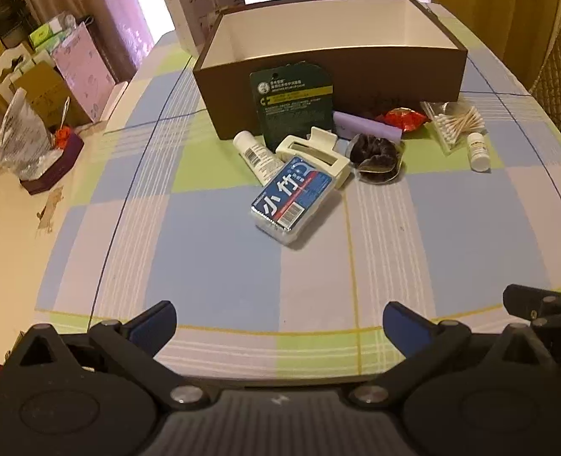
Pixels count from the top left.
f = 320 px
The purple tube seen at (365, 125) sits 358 millimeters from the camera.
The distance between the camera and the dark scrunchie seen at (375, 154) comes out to 328 millimeters.
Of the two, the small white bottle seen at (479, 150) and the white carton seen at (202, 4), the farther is the white carton.
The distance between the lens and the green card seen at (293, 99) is 347 millimeters.
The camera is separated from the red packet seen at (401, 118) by 360 millimeters.
